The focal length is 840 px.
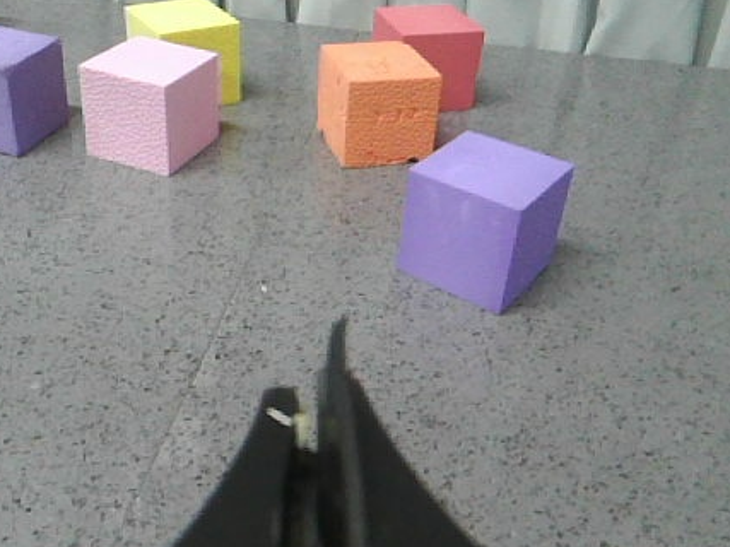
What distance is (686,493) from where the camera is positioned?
1.107 ft

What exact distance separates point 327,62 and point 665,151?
238mm

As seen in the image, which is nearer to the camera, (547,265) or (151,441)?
(151,441)

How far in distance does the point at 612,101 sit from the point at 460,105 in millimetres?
124

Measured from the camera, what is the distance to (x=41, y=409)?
13.32 inches

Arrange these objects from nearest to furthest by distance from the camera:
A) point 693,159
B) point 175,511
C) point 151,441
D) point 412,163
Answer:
point 175,511
point 151,441
point 412,163
point 693,159

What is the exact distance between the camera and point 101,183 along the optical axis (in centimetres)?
48.7

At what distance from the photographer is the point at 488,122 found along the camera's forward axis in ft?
1.978

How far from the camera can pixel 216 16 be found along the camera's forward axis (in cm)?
57.0

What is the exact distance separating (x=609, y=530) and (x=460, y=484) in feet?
0.176

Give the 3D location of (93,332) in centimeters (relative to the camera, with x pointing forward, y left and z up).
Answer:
(37.9, 12.4, -2.7)

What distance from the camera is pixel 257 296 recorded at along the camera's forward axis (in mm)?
411

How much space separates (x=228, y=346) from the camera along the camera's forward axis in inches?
14.96

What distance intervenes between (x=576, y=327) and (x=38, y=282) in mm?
262

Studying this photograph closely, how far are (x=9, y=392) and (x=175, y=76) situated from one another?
21.5 cm

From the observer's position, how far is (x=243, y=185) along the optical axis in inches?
19.66

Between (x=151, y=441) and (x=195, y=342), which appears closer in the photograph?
(x=151, y=441)

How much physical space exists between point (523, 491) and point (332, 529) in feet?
0.826

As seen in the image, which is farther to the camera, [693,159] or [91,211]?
[693,159]

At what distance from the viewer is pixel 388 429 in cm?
34.8

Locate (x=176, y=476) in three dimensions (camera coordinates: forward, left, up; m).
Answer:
(0.318, 0.071, -0.076)

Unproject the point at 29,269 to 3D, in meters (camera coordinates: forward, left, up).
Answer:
(0.413, 0.168, 0.002)

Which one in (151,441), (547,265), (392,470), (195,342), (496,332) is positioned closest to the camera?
(392,470)
